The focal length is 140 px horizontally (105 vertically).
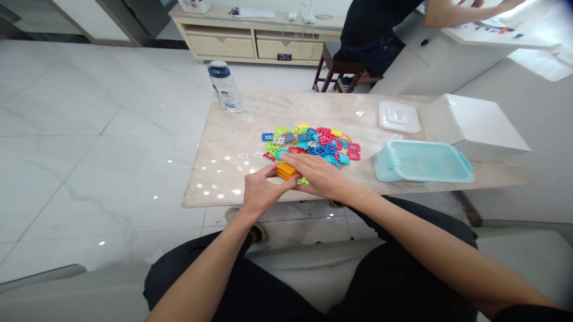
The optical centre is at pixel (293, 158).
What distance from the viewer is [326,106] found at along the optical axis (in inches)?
27.75

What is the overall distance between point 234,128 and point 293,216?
1.463 metres

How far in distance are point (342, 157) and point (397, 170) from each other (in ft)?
0.569

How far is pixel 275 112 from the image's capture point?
0.640 metres

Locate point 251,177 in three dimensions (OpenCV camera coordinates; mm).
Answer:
(-82, 48, 274)

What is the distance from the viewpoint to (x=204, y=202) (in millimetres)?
429

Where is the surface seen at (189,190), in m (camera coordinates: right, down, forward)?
(-0.328, 0.136, 0.446)

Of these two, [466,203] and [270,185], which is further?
[466,203]

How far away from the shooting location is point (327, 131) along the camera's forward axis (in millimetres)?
585

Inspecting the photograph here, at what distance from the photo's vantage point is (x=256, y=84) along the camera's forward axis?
4.761 ft

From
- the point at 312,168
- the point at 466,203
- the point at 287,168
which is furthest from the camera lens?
the point at 466,203

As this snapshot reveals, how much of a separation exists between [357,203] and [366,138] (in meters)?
0.469

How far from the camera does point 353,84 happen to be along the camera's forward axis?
3.719ft

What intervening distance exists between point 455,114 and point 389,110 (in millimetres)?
240

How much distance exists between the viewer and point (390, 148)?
0.447m

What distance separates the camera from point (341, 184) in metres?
0.258

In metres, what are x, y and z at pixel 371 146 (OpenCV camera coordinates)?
(0.325, -0.064, 0.594)

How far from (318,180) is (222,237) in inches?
8.44

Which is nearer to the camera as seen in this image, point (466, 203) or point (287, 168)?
point (287, 168)

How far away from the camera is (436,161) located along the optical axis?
499 millimetres

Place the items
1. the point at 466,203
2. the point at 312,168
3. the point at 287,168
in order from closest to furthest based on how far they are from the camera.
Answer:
the point at 312,168
the point at 287,168
the point at 466,203

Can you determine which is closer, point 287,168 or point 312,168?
point 312,168

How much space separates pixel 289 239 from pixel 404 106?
3.712 feet
